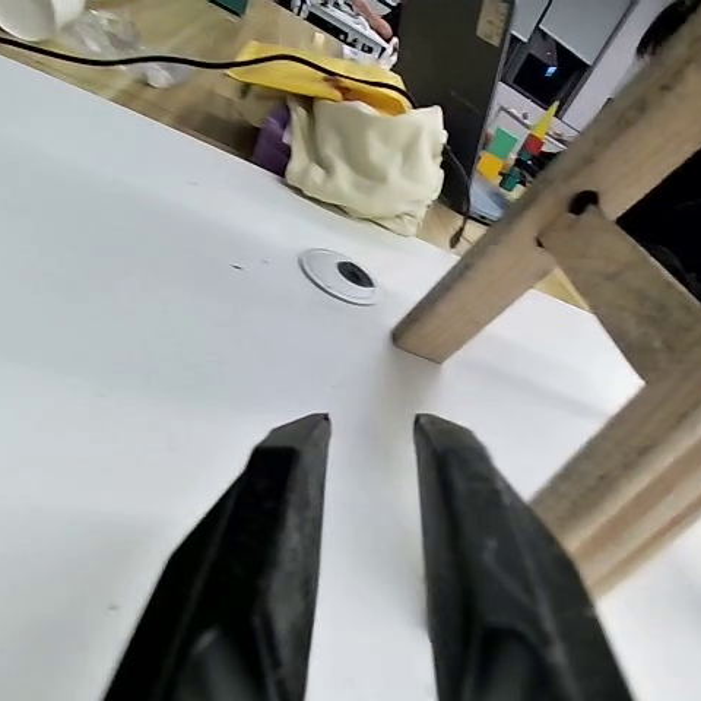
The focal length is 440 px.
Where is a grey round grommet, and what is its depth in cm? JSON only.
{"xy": [327, 269], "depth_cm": 29.4}
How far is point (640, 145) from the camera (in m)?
0.183
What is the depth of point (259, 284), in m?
0.249
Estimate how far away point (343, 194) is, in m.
0.366
